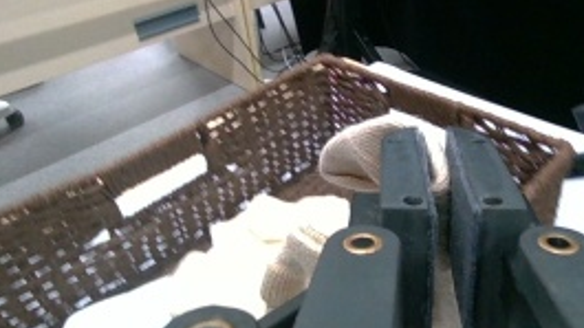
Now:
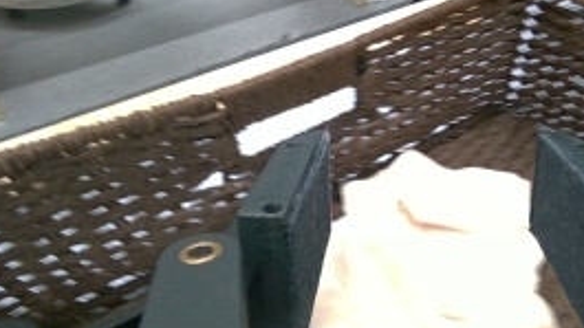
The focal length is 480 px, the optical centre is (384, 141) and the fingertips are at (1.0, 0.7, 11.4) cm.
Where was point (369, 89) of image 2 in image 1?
[215, 154]
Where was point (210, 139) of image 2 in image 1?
[95, 206]
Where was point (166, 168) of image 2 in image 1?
[63, 232]
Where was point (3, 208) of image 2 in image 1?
out of view
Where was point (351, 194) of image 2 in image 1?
[217, 233]
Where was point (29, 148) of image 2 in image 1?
out of view
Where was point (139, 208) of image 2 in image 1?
[45, 264]
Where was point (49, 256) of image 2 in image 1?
out of view
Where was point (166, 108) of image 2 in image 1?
[58, 187]
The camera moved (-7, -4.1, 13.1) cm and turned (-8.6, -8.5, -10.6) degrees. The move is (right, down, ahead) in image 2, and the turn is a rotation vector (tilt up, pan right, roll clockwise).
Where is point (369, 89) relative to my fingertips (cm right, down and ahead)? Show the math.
Match in image 1: (215, 154)
Lens distortion: small
Without the rotation = (215, 154) rotated by (8.6, 8.5, 10.6) degrees = (297, 59)
Shift in x = 297 - 369 = -72 px
Pixels from centre = 297 - 384 = -87 px
Depth = (focal length × move right - pixels from centre × move ahead) / shift = (480 × (-7) - (-87) × 13.1) / (-72) = (-3360 - (-1139.7)) / (-72) = -2220.3 / (-72) = 30.8 cm
Right of the camera = (x - centre x) × depth / focal length = (369 - 384) × 30.8 / 480 = -1.0 cm
Down from the camera = (y - centre y) × depth / focal length = (89 - 141) × 30.8 / 480 = -3.3 cm
From the fingertips = (right, down, depth) - fingertips = (-1.0, -3.3, 30.8) - (1.0, 0.7, 11.4) = (-2.0, -4.0, 19.4) cm
Between the fingers? no
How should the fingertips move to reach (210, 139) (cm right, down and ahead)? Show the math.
Match in image 1: (95, 206)
Lens distortion: small
Without the rotation = (95, 206) rotated by (8.6, 8.5, 10.6) degrees = (185, 88)
Shift in y = 88 - 139 = -51 px
Pixels from centre = 88 - 141 = -53 px
Depth = (focal length × move down - pixels from centre × move ahead) / shift = (480 × (-4.1) - (-53) × 13.1) / (-51) = (-1968 - (-694.3)) / (-51) = -1273.7 / (-51) = 25.0 cm
Right of the camera = (x - centre x) × depth / focal length = (210 - 384) × 25.0 / 480 = -9.1 cm
Down from the camera = (y - centre y) × depth / focal length = (139 - 141) × 25.0 / 480 = -0.1 cm
From the fingertips = (right, down, depth) - fingertips = (-9.1, -0.1, 25.0) - (1.0, 0.7, 11.4) = (-10.1, -0.8, 13.6) cm
Between the fingers? no
